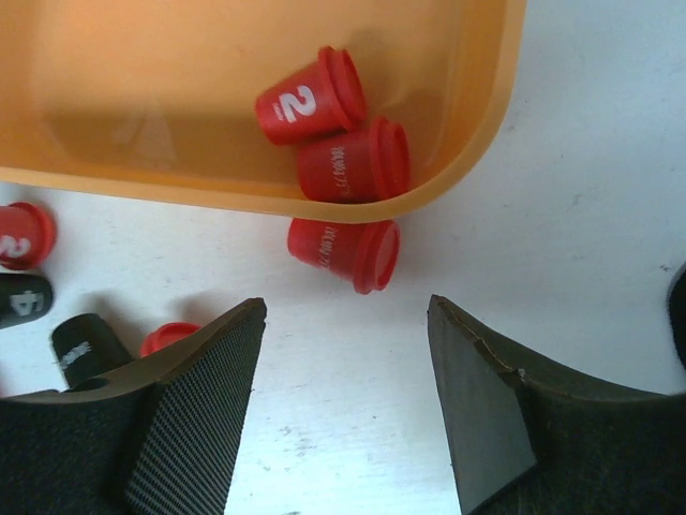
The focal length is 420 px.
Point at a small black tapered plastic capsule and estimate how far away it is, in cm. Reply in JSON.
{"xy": [27, 294], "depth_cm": 20.9}
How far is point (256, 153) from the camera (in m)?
0.207
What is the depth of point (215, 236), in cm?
21.1
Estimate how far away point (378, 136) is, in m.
0.164
